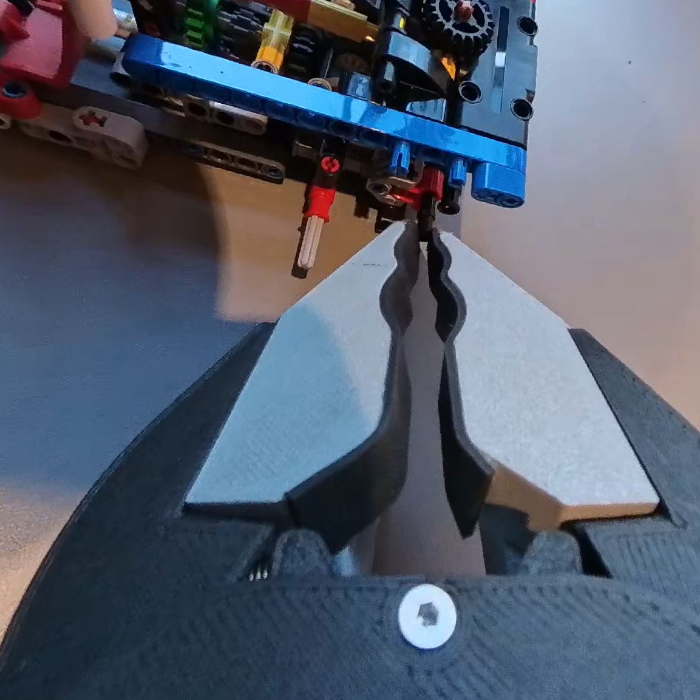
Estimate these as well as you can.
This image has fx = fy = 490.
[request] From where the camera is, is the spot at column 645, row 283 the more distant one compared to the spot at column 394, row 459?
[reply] yes
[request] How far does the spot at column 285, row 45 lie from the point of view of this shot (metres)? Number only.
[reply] 0.135
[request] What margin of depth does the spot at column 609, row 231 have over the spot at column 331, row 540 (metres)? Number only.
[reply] 0.104
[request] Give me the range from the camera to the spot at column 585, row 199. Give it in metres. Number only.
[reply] 0.182
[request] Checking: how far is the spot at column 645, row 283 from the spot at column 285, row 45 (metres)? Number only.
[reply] 0.157
